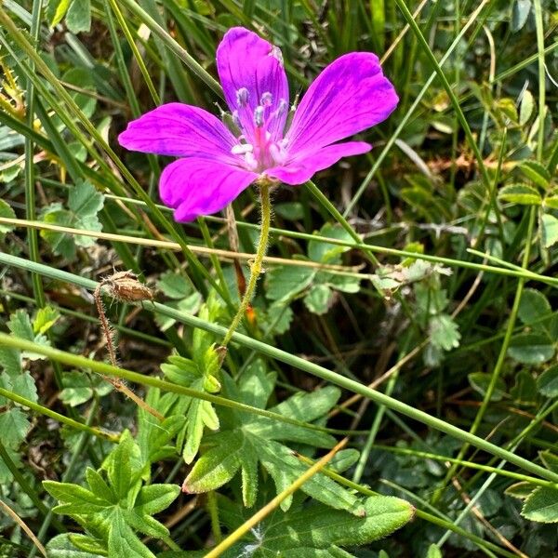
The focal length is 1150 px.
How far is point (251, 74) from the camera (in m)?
0.171
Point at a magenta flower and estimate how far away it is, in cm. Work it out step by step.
Pixel: (260, 125)
Endpoints: (126, 147), (389, 83)
Size in the image = √((389 − 126)² + (147 − 83)²) = 271 px
Physical size ≈ 3.8 cm
Distance from the camera = focal length × physical size / size in the image = 1150 × 3.8 / 271 = 16.1 cm
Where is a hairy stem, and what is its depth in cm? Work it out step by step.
Pixel: (255, 264)
Endpoints: (225, 346), (268, 182)
Size in the image = √((268 − 225)² + (346 − 182)²) = 170 px
Physical size ≈ 2.3 cm
Distance from the camera = focal length × physical size / size in the image = 1150 × 2.3 / 170 = 15.6 cm
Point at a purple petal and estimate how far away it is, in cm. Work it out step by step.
Pixel: (179, 133)
Endpoints: (122, 132), (234, 138)
Size in the image = √((234 − 122)² + (138 − 132)²) = 112 px
Physical size ≈ 1.6 cm
Distance from the camera = focal length × physical size / size in the image = 1150 × 1.6 / 112 = 16.4 cm
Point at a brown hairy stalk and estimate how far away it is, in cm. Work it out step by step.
Pixel: (123, 294)
Endpoints: (117, 272), (136, 404)
Size in the image = √((136 − 117)² + (404 − 272)²) = 133 px
Physical size ≈ 1.8 cm
Distance from the camera = focal length × physical size / size in the image = 1150 × 1.8 / 133 = 15.6 cm
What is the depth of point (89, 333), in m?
0.217
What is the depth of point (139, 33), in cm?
21.0
